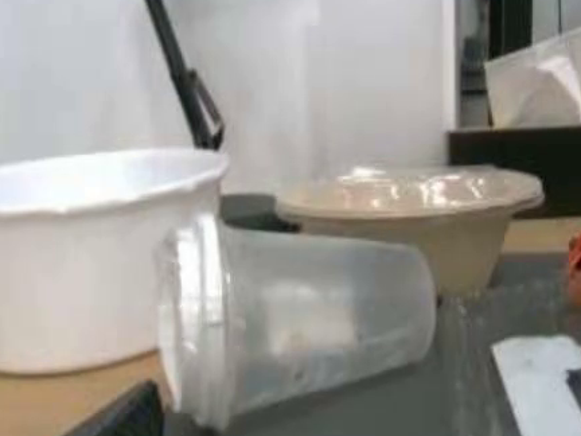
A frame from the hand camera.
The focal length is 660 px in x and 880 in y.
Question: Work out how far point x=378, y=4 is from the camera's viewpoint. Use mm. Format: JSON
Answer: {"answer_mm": 804}

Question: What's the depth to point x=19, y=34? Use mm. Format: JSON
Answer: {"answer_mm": 974}

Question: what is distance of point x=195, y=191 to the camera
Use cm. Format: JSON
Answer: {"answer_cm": 47.8}

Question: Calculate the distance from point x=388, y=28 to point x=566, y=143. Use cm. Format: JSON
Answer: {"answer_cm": 23.9}

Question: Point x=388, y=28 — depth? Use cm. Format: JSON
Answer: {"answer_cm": 80.7}

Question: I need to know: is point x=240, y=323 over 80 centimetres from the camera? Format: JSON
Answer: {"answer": false}

